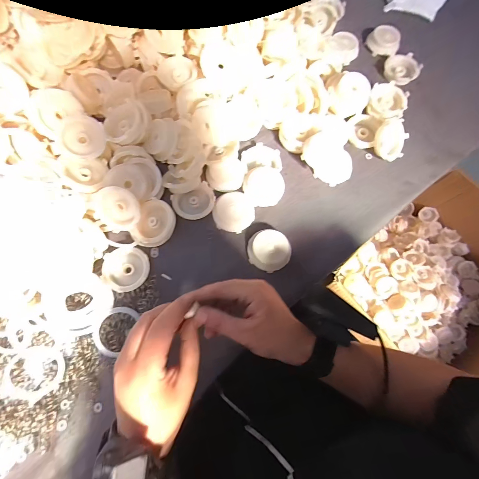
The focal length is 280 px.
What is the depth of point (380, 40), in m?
0.452
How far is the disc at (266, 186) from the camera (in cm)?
37.8
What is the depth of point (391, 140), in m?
0.385
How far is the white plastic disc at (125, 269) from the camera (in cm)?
33.6
